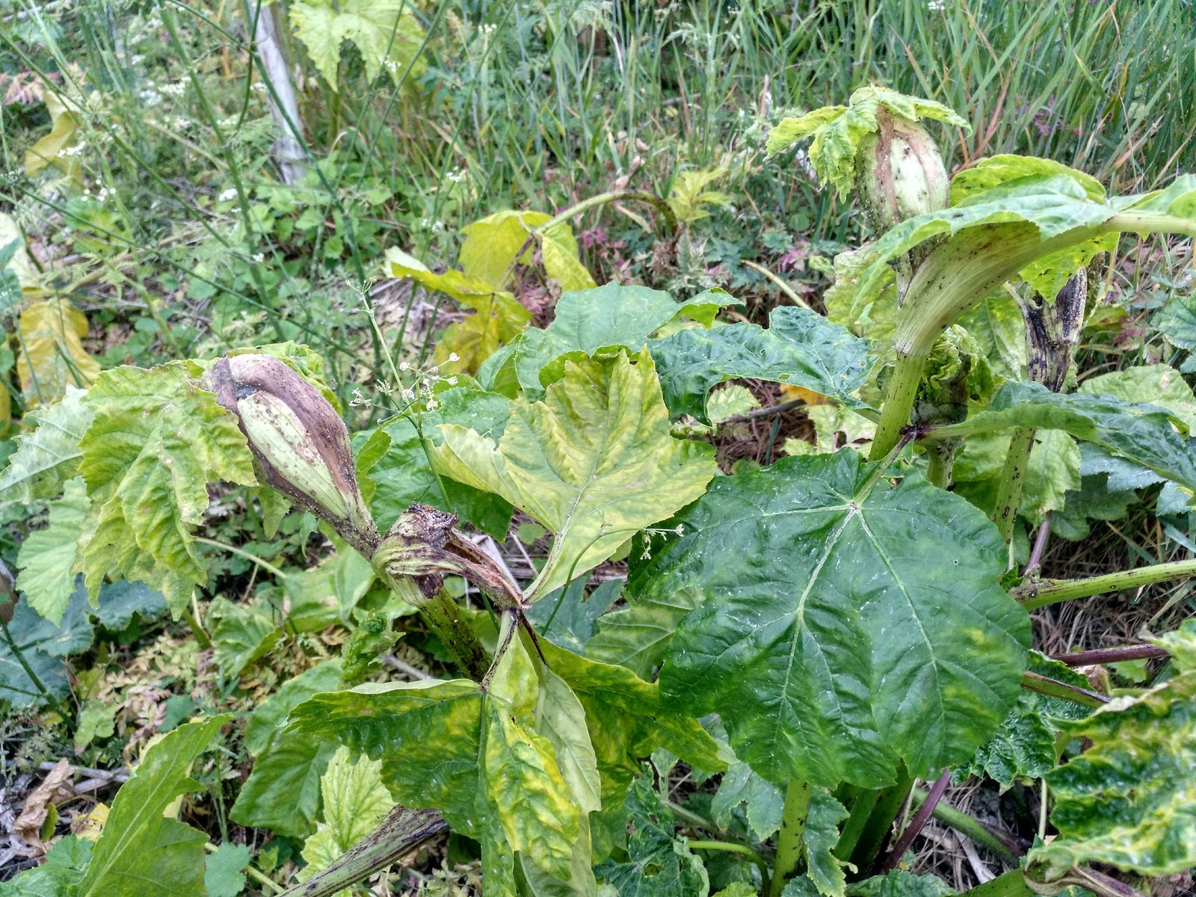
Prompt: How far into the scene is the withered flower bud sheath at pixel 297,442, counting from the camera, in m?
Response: 0.491 m.

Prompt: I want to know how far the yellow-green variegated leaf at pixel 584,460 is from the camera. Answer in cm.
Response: 53.3 cm.

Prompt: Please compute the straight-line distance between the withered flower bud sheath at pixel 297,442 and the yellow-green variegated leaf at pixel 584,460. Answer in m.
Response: 0.127 m.

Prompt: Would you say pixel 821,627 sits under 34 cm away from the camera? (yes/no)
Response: No.

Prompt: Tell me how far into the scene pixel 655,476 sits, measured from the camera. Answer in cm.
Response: 51.5 cm.

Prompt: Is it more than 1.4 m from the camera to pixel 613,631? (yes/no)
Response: No.

